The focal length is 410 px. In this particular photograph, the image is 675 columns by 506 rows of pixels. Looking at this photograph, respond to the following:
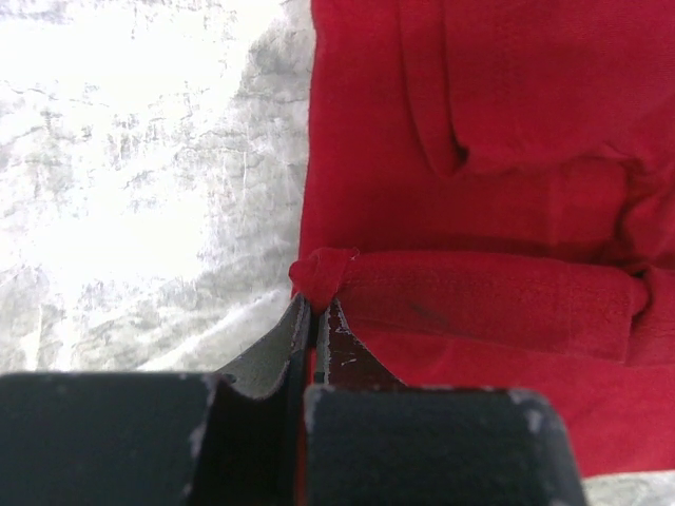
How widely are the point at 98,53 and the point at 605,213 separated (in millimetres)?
209

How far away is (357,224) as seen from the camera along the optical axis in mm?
163

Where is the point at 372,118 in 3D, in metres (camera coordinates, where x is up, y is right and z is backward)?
(0.050, 0.013, -0.151)

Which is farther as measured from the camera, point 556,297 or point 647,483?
point 647,483

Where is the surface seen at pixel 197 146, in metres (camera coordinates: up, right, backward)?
(0.040, -0.050, -0.148)

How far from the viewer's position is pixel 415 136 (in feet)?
0.507

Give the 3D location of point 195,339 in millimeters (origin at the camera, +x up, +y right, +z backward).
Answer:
(-36, -60, -177)

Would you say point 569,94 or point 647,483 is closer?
point 569,94

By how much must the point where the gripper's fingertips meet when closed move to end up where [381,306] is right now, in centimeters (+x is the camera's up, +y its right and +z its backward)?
(-0.1, 2.3, -0.3)

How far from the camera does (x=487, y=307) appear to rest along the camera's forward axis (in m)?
0.155

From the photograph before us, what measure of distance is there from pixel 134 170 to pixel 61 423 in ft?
0.441

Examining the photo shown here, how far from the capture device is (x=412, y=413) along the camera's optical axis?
0.032 m

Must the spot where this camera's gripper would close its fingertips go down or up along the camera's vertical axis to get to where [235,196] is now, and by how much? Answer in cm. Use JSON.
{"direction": "up", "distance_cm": 4.0}

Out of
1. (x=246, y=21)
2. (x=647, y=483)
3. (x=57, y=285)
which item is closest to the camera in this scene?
(x=246, y=21)

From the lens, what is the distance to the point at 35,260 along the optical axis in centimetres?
15.4

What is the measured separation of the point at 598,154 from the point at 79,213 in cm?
20.3

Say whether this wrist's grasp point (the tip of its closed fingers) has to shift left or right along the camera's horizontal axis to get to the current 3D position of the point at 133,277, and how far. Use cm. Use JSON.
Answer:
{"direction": "left", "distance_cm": 7.4}

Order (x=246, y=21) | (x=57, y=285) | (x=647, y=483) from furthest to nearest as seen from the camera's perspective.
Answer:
(x=647, y=483), (x=57, y=285), (x=246, y=21)

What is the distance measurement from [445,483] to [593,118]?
15.7cm

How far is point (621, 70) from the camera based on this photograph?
5.63 inches

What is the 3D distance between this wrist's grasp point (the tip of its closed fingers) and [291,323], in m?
0.036

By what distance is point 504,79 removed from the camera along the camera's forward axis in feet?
0.468

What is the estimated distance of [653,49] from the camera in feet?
0.468

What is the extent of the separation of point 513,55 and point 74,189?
162 mm

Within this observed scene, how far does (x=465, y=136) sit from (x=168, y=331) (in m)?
0.142

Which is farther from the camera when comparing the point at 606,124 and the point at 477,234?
the point at 477,234

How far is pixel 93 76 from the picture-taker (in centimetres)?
13.5
